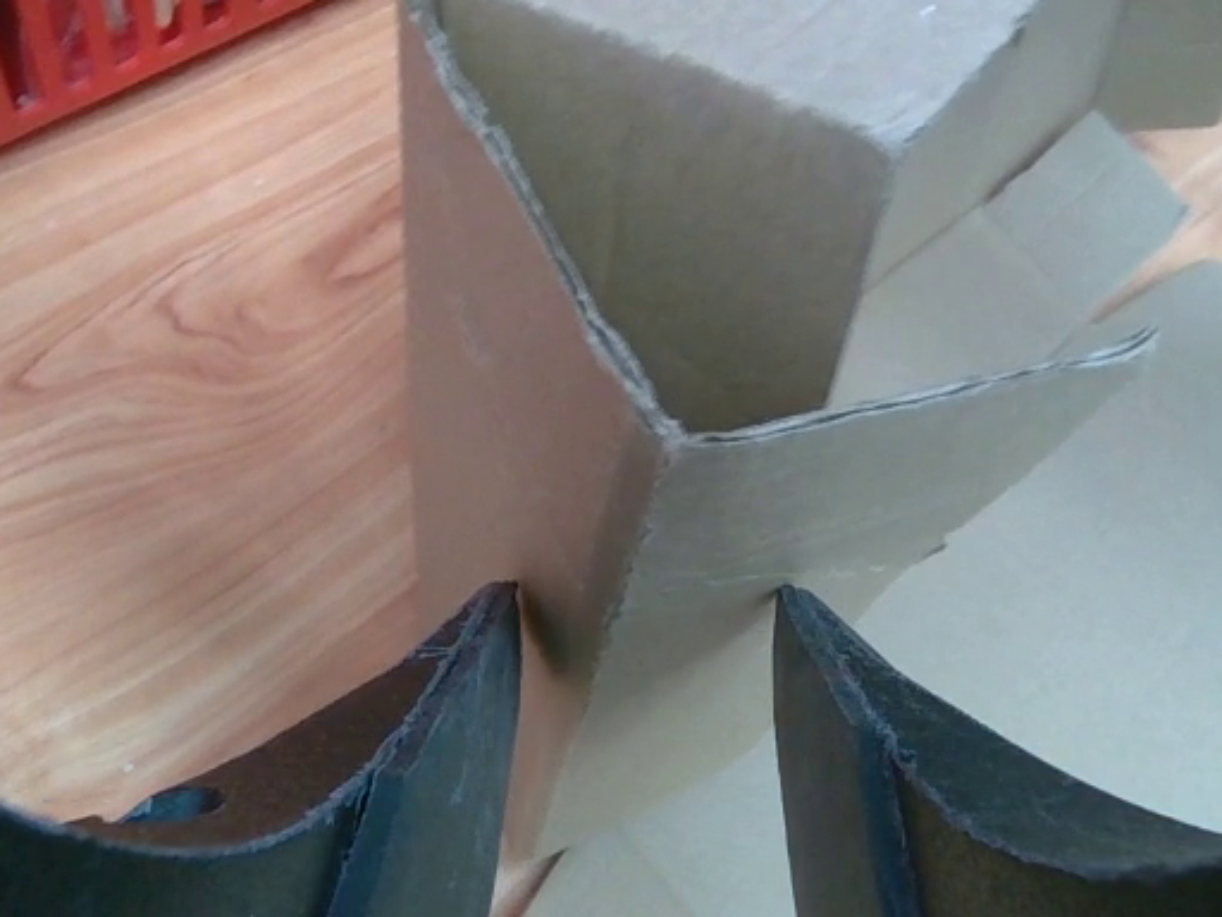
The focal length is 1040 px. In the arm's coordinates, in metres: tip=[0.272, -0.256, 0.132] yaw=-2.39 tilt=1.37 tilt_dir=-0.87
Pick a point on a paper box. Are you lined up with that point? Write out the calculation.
Paper box: at (736, 96)
Going straight down, the gripper lands at: (643, 608)
Gap right in the picture ≈ -0.009 m (measured parallel to the ground, though from here the point appears right of the landing spot)
Gap up in the picture ≈ 0.027 m
Picture right, in the arm's axes = (cos(yaw), sin(yaw)) = (cos(-2.39), sin(-2.39)) = (-0.731, -0.683)
Picture up, in the arm's axes = (-sin(yaw), cos(yaw)) = (0.683, -0.731)
Move = gap right × picture right + gap up × picture up = -0.009 × (-0.731, -0.683) + 0.027 × (0.683, -0.731) = (0.025, -0.014) m
Target = tip + move = (0.272, -0.256) + (0.025, -0.014) = (0.297, -0.270) m
Length of the move = √(0.025² + (-0.014)²) = 0.029 m
Lined up (within 0.02 m)? 0.029 ≥ 0.02, so no
